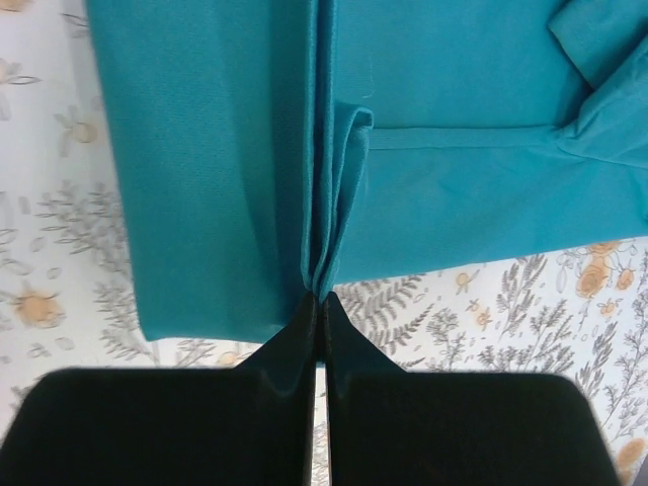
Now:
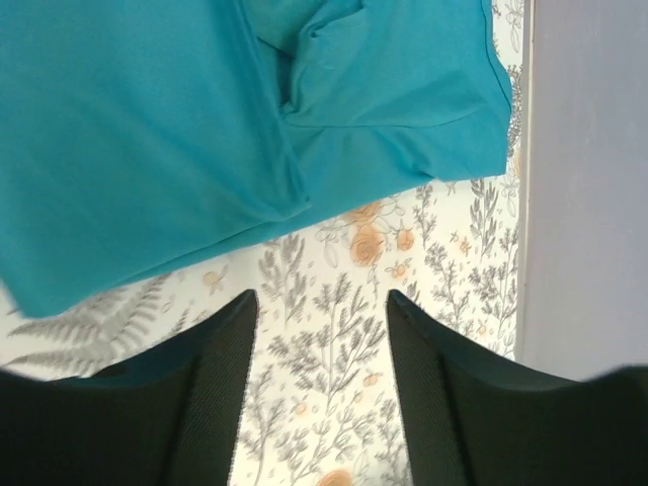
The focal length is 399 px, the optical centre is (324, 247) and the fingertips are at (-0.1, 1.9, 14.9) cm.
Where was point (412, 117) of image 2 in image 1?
out of view
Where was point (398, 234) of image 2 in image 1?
[622, 272]
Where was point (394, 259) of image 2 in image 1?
[608, 296]
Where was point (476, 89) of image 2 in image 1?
out of view
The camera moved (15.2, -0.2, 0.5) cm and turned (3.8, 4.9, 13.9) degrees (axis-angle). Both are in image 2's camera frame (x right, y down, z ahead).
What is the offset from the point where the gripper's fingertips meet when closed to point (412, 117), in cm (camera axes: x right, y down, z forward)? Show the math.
Same point in image 1: out of view, so can't triangulate
Estimated depth ≈ 30.0 cm
Right of the camera = (x − centre x) × depth ÷ focal length = (412 − 324) × 30.0 ÷ 399 = 6.6 cm
Down from the camera = (y − centre y) × depth ÷ focal length = (117 − 247) × 30.0 ÷ 399 = -9.8 cm
Offset = (right, down, depth) − fingertips = (6.6, -9.8, 30.0) − (-0.1, 1.9, 14.9) = (6.7, -11.7, 15.1) cm
Between the fingers? no
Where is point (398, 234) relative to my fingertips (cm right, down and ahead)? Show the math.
Same point in image 1: (622, 272)
Lens distortion: small
Corrected for the turn = (622, 272) rotated by (-3.8, -4.9, -13.9) degrees = (573, 232)
Shift in x = 573 − 398 = 175 px
Pixels from centre = 573 − 324 = 249 px
Depth = (focal length × move right − pixels from centre × move ahead) ÷ shift = (399 × 15.2 − 249 × 0.5) ÷ 175 = (6064.8 − 124.5) ÷ 175 = 5940.3 ÷ 175 = 33.9 cm
Right of the camera = (x − centre x) × depth ÷ focal length = (398 − 324) × 33.9 ÷ 399 = 6.3 cm
Down from the camera = (y − centre y) × depth ÷ focal length = (234 − 247) × 33.9 ÷ 399 = -1.1 cm
Offset = (right, down, depth) − fingertips = (6.3, -1.1, 33.9) − (-0.1, 1.9, 14.9) = (6.4, -3.0, 19.0) cm
Between the fingers? no
